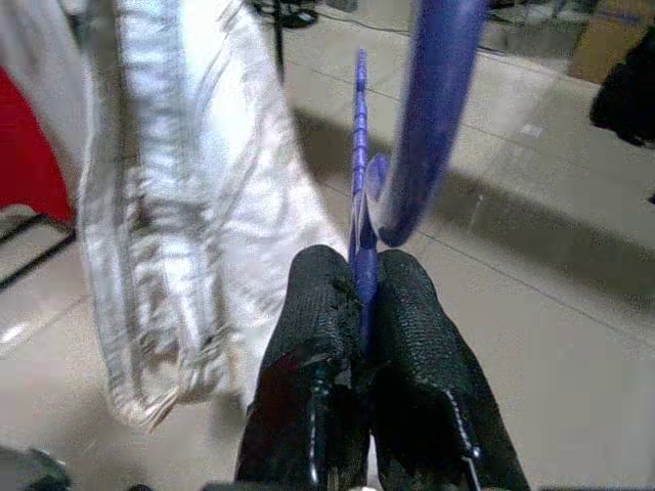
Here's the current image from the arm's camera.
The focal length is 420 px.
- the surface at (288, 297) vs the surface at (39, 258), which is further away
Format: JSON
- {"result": "surface at (39, 258)"}
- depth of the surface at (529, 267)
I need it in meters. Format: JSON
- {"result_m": 0.987}
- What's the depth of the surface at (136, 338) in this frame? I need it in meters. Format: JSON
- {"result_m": 0.339}
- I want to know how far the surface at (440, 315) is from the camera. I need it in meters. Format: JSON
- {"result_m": 0.070}
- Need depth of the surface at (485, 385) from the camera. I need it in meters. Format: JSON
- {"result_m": 0.062}
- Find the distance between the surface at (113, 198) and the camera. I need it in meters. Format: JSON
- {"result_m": 0.292}
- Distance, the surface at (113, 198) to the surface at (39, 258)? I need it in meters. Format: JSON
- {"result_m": 0.855}
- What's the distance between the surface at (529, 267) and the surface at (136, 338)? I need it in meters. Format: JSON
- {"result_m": 0.906}
